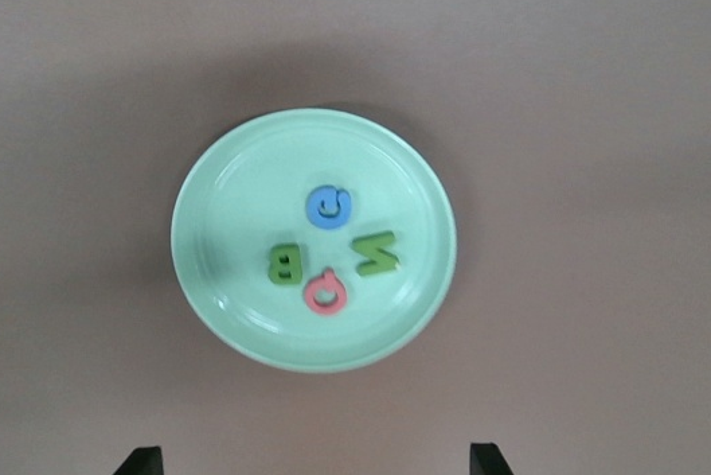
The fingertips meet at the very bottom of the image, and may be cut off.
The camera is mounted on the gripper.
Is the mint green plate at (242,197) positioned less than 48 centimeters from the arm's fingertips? yes
